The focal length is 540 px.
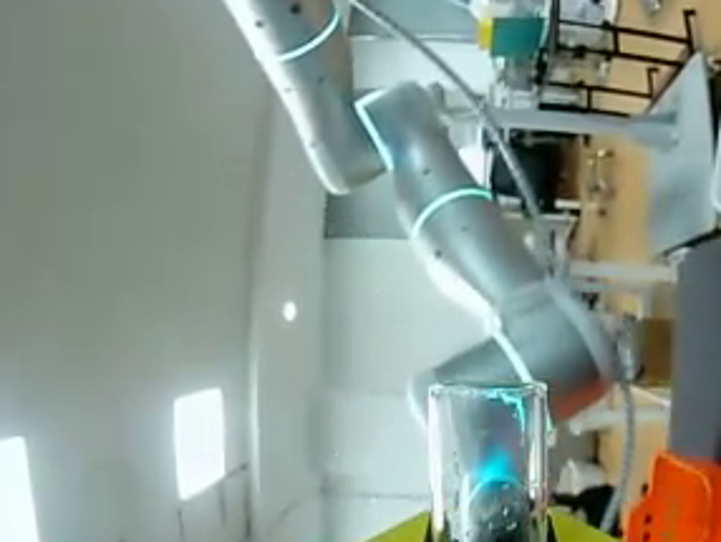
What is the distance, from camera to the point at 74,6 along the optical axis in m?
1.874

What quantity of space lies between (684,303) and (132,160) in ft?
8.434

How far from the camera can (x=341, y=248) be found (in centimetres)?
566.3

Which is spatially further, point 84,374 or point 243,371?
point 243,371

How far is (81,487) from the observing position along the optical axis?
2.019m

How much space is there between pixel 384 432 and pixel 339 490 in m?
0.821

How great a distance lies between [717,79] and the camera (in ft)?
5.916

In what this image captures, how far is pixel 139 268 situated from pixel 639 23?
10.912ft

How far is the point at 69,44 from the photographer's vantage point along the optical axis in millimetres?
1907

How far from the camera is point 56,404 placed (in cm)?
194.1

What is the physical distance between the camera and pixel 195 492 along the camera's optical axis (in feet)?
9.670

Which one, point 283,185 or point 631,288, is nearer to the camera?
point 631,288

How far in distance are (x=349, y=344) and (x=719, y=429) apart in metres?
5.096

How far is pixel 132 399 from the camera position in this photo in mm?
2506

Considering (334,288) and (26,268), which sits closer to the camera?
(26,268)

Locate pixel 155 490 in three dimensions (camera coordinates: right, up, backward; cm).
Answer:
(-117.5, -113.5, -260.3)

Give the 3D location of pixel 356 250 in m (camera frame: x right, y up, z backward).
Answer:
(-0.042, 0.210, -5.629)
